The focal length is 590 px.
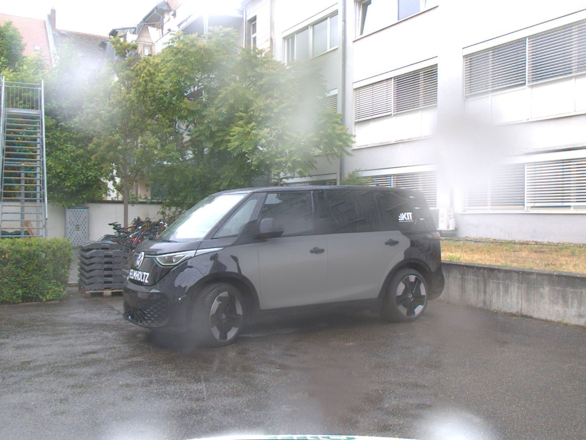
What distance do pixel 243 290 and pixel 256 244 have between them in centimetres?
58

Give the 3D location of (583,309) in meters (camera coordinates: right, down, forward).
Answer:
(3.91, 1.15, 8.05)

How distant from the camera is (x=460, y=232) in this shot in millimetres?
17179

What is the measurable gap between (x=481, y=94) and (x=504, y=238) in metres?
3.92

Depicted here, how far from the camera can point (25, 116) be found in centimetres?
2000

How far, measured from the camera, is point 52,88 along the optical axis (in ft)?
72.8

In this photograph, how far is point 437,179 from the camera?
1792 centimetres

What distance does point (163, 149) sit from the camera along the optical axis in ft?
65.6

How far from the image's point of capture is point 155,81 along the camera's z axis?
1835 centimetres

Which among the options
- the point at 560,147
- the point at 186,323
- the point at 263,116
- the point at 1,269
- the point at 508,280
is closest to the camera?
the point at 186,323

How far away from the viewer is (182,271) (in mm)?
6847

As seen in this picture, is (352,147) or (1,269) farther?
(352,147)

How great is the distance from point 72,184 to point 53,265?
1242 cm

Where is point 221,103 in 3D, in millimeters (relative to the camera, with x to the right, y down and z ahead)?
(-2310, -3588, 19128)

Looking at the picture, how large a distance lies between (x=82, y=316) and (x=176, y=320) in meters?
2.86

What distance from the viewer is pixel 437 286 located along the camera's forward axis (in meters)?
8.94

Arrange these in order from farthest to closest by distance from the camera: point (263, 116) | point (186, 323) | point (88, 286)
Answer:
1. point (263, 116)
2. point (88, 286)
3. point (186, 323)

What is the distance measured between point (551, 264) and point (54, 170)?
59.1 feet

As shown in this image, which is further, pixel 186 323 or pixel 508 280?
pixel 508 280

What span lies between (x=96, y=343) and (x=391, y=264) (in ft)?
13.2

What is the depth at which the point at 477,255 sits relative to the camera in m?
11.0

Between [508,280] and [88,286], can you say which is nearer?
[508,280]

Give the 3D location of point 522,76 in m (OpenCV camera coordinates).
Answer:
(5.94, -3.53, 15.46)
